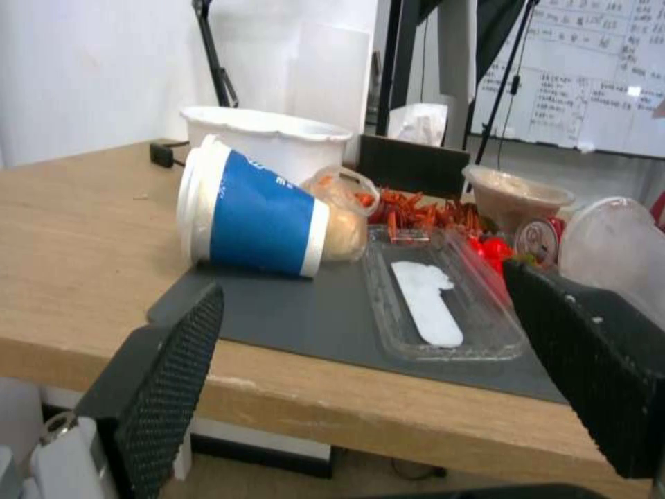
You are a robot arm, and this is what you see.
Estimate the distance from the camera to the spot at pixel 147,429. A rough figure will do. about 74 mm
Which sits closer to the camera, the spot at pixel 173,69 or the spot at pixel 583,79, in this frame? the spot at pixel 173,69
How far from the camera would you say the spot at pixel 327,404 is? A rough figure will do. about 199 mm
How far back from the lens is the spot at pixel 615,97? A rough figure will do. about 2351 mm
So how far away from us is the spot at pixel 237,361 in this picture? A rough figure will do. about 216 mm
